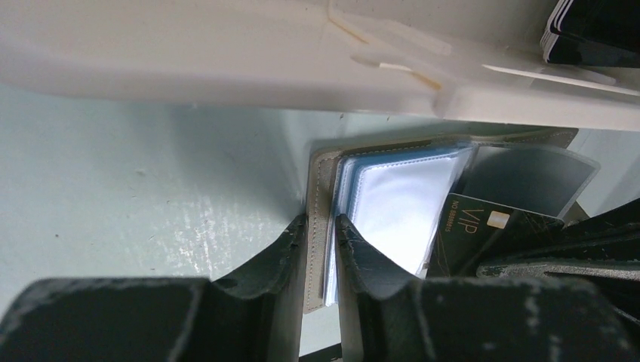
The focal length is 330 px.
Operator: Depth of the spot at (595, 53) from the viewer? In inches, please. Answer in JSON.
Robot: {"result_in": 4.5}
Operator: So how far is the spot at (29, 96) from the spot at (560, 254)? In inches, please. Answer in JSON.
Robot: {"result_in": 8.4}
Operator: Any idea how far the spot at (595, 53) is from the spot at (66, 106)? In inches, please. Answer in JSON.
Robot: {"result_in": 6.8}
